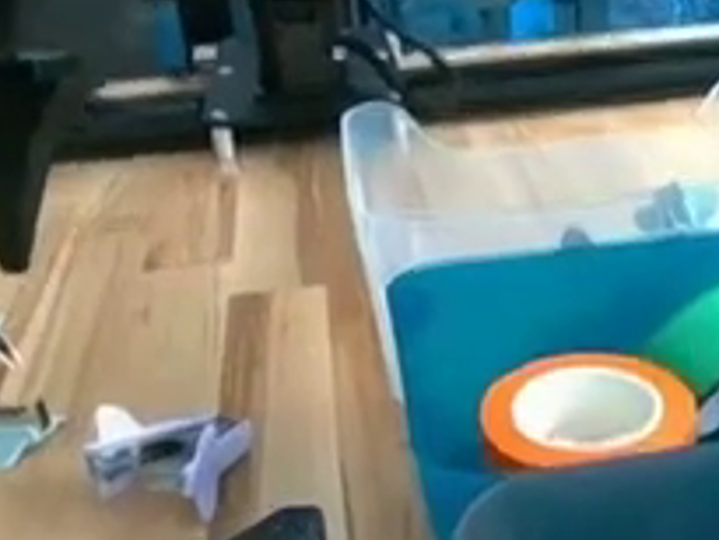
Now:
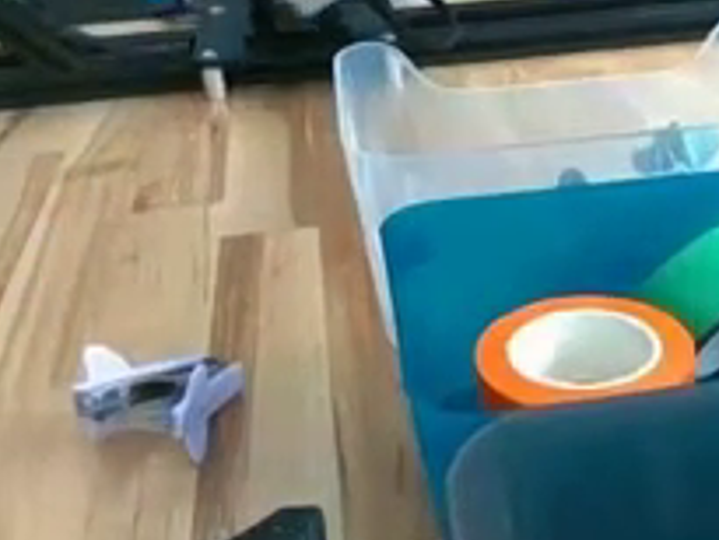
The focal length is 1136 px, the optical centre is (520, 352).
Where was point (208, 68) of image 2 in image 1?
[218, 128]
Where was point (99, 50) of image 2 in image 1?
[113, 111]
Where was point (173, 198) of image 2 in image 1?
[183, 257]
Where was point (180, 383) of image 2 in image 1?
[190, 443]
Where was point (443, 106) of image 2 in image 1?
[448, 166]
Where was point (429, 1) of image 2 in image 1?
[431, 61]
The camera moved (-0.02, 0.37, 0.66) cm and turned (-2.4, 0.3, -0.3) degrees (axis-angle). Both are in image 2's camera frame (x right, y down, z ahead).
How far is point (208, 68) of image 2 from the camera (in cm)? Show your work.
Same point in image 1: (218, 128)
Lens distortion: small
Without the rotation = (218, 128) rotated by (2.4, -0.3, 0.3) degrees = (210, 76)
Parallax in y = 76 − 68 = 8 px, too small to triangulate
Depth by eye ≈ 68.3 cm
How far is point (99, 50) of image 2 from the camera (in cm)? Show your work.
Same point in image 1: (113, 111)
Lens distortion: small
Without the rotation = (113, 111) rotated by (2.4, -0.3, 0.3) degrees = (104, 58)
Parallax in y = 58 − 50 = 8 px, too small to triangulate
Depth by eye ≈ 70.3 cm
